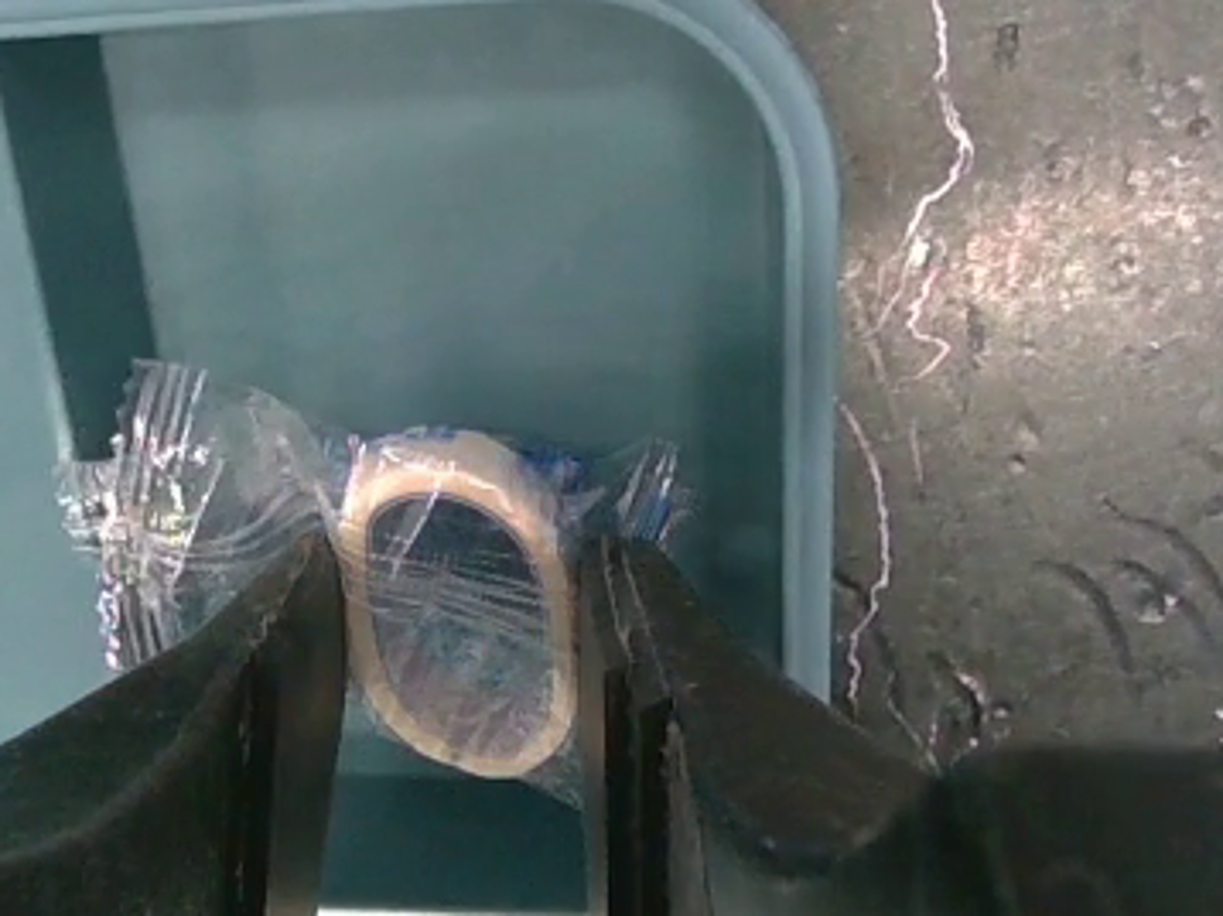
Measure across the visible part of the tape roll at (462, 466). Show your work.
Physical span ≈ 3.8 cm
Opposite edges: (443, 435), (474, 772)
Span in the image = sqrt((474 - 443)^2 + (772 - 435)^2) = 338 px
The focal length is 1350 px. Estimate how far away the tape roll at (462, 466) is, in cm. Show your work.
Depth = focal length * physical span / span in the image = 1350 * 3.8 / 338 = 15.2 cm
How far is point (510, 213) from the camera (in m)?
0.149
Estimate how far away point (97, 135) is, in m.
0.145
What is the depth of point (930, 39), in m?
0.138
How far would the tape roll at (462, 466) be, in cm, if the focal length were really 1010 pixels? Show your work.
Depth = focal length * physical span / span in the image = 1010 * 3.8 / 338 = 11.4 cm
